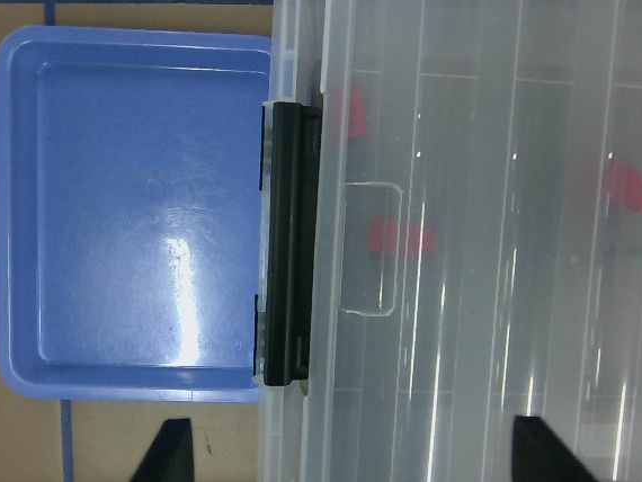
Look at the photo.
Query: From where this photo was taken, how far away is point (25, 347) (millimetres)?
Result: 475 mm or so.
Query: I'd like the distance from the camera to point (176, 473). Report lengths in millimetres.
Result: Its depth is about 128 mm.
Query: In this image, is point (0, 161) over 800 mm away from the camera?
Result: nope
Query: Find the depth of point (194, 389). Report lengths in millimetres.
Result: The camera is 477 mm from point (194, 389).
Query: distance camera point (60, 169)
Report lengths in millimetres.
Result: Close to 475 mm.
